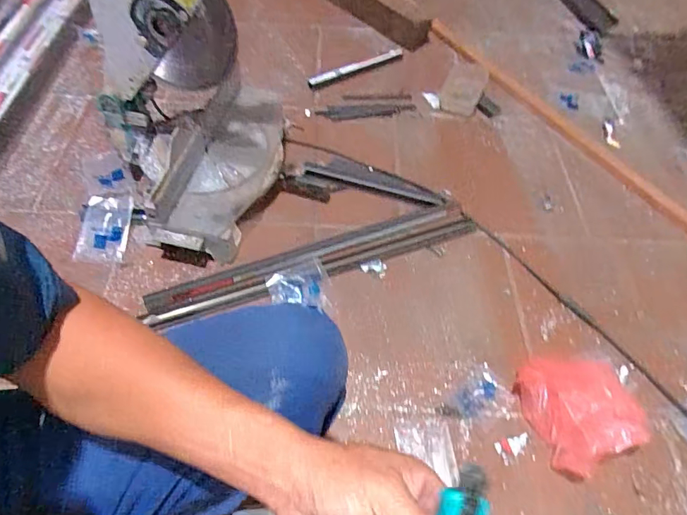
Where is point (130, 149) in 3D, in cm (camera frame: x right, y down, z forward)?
(-45.6, -22.7, 97.1)

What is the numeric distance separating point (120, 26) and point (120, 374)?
75.3 cm

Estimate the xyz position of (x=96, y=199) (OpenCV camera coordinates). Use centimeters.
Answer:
(-52.6, -12.1, 94.9)

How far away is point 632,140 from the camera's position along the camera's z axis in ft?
4.19

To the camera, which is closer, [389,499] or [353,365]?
[389,499]

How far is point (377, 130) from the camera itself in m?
1.20

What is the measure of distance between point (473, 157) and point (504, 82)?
0.24 m

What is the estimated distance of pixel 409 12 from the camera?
1.43 m

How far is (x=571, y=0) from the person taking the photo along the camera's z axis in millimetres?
1592

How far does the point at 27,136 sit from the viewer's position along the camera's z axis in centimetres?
108.2

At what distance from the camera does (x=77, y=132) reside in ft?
3.63

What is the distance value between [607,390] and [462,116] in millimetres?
772

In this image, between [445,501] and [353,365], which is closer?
[445,501]

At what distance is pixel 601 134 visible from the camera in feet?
4.21

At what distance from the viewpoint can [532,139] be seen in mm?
1238

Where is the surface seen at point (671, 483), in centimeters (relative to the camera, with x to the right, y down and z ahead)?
(52.0, 36.5, 74.9)

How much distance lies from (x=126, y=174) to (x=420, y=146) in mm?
696

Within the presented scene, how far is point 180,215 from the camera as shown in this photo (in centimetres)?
88.0

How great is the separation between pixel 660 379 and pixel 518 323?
0.874 feet

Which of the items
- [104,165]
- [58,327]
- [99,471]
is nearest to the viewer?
[58,327]

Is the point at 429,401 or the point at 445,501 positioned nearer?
the point at 445,501

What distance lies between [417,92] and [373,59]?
0.16 metres

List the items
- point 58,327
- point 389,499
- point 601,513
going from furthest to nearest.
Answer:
1. point 601,513
2. point 58,327
3. point 389,499
